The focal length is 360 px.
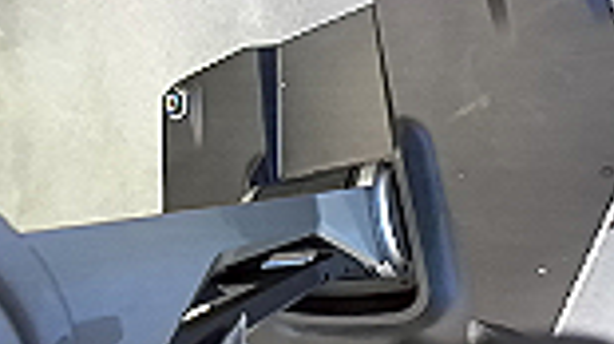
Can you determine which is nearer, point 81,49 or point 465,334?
point 465,334

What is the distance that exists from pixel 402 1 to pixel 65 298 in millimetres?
449

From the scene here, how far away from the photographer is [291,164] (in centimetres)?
53.6

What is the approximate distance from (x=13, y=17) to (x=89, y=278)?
180.4cm

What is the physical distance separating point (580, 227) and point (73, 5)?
1523 mm

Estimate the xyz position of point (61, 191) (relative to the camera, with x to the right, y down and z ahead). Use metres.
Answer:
(-0.861, 0.069, 1.257)

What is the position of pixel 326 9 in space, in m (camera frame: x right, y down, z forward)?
(0.044, -0.361, 0.787)

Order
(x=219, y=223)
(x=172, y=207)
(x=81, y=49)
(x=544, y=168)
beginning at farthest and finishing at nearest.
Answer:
(x=81, y=49), (x=172, y=207), (x=544, y=168), (x=219, y=223)

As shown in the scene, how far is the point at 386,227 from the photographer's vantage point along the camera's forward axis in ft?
1.103

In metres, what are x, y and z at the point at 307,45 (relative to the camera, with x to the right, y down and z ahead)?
(0.000, -0.203, 0.567)

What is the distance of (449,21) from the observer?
15.98 inches

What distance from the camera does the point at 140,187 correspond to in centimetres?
106.4

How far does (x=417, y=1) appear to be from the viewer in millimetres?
426

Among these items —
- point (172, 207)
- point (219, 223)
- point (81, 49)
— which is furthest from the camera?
point (81, 49)

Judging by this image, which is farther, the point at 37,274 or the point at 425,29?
the point at 425,29

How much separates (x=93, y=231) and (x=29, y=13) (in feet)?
5.514

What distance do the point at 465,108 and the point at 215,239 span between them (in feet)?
1.025

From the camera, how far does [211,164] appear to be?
0.573 metres

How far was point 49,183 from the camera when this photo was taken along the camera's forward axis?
1.292 metres

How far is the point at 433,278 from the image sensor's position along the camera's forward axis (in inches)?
14.13

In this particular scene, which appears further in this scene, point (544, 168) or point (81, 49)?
point (81, 49)

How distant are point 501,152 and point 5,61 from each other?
1837mm

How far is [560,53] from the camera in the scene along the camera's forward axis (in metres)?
0.352
